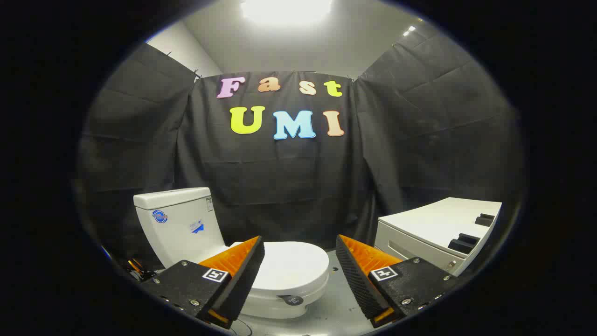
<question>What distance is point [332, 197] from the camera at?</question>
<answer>1256 mm</answer>
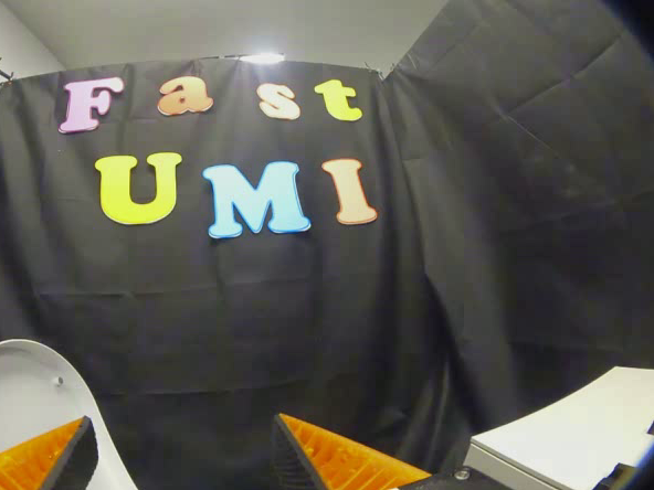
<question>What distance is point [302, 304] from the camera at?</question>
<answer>1212 mm</answer>
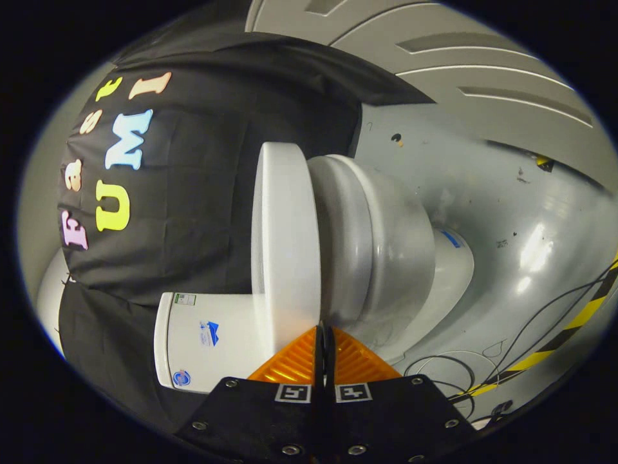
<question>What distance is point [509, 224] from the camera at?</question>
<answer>271 mm</answer>
